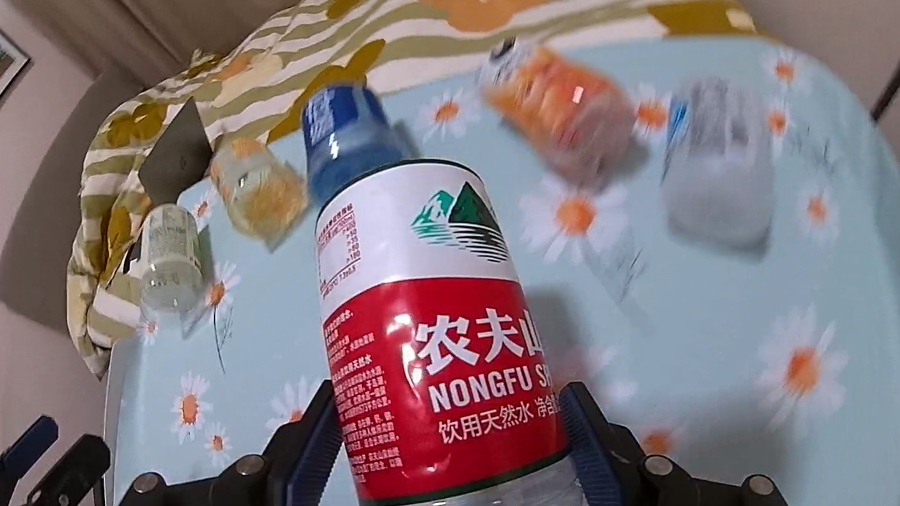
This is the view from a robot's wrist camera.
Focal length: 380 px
The red label measures 6 centimetres across.
The distance from the camera to the red label is 9 centimetres.
